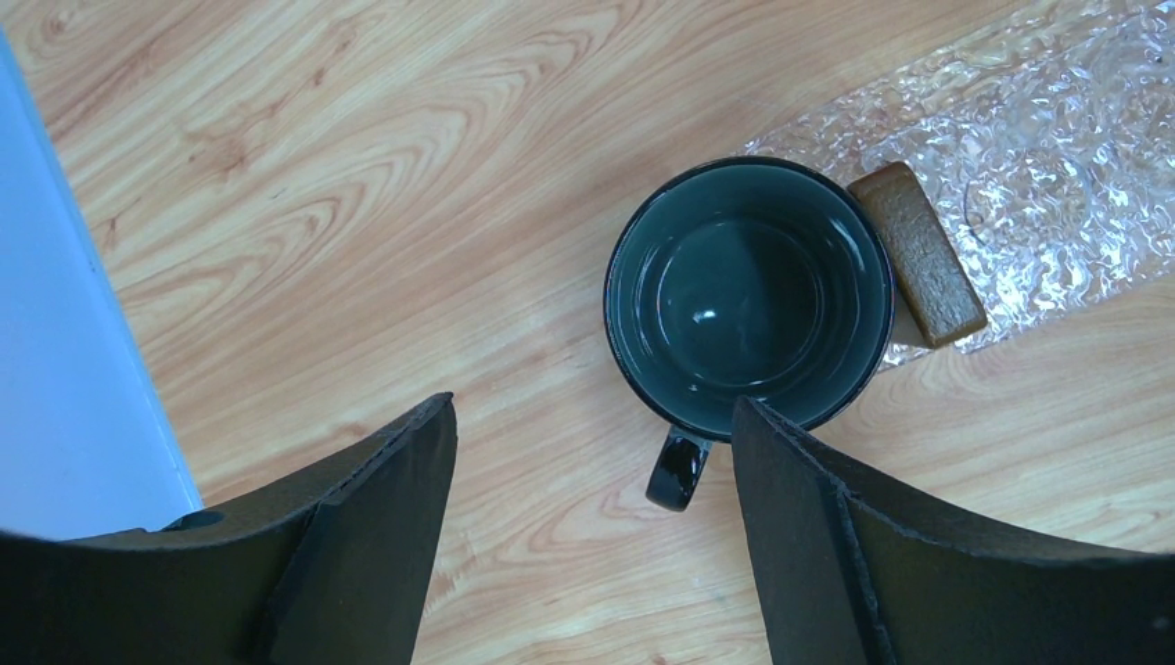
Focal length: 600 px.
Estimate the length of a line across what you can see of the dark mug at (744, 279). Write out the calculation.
Real size ~ 8.9 cm
Opposite edges: (680, 174), (829, 418)
Apparent size = sqrt((829 - 680)**2 + (418 - 174)**2) = 286 px
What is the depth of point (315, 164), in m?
0.32
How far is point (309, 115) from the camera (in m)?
0.32
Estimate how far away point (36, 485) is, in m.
0.33
